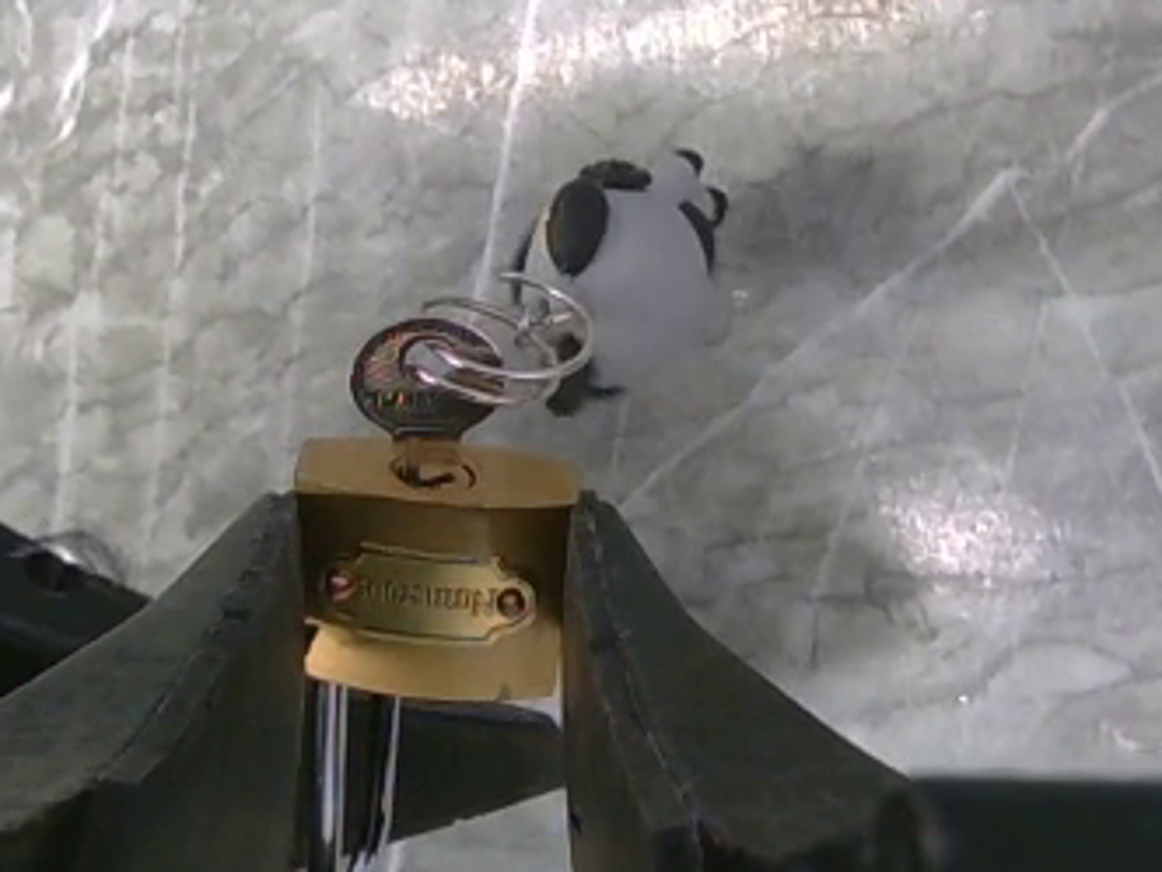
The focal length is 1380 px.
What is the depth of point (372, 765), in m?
0.180
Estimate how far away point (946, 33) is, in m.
0.200
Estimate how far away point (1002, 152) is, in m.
0.199
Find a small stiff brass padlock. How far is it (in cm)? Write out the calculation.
Position in the image: (435, 537)
Opposite edges: (435, 320), (435, 698)
Span in the image = 698 - 320 = 378 px
Actual span ~ 4.1 cm
Depth = focal length * actual span / span in the image = 1380 * 4.1 / 378 = 15.0 cm
